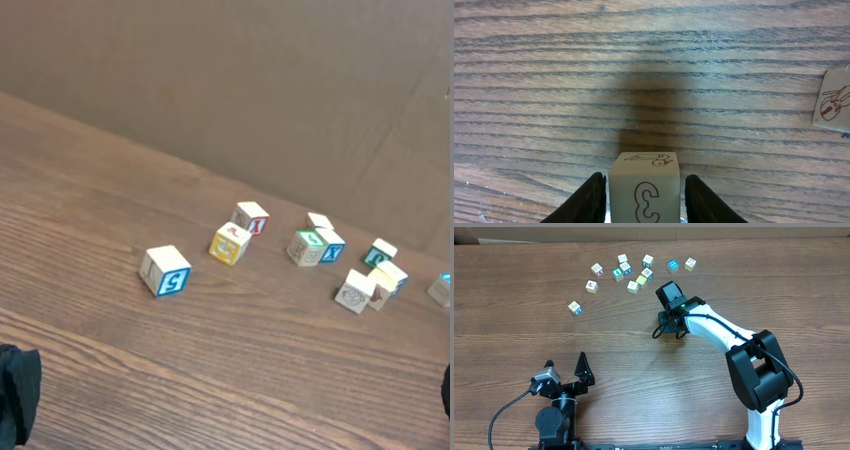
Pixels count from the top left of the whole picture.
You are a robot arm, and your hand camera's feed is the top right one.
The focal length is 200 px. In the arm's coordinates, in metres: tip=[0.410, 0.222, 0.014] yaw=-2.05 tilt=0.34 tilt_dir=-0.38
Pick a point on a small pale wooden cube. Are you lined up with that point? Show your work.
Small pale wooden cube: at (642, 179)
Going straight down, the gripper lands at: (650, 184)
Error right in the picture ≈ -0.002 m
Error up in the picture ≈ 0.009 m
Picture right, in the arm's axes = (cos(yaw), sin(yaw)) = (cos(-2.05), sin(-2.05)) = (-0.461, -0.887)
Picture up, in the arm's axes = (-sin(yaw), cos(yaw)) = (0.887, -0.461)
Move = error right × picture right + error up × picture up = -0.002 × (-0.461, -0.887) + 0.009 × (0.887, -0.461) = (0.009, -0.002) m
New position = tip + move = (0.410, 0.222) + (0.009, -0.002) = (0.419, 0.220) m
Distance to move = √(0.009² + (-0.002)²) = 0.009 m
Lined up (within 0.02 m)? 0.009 < 0.02, so yes
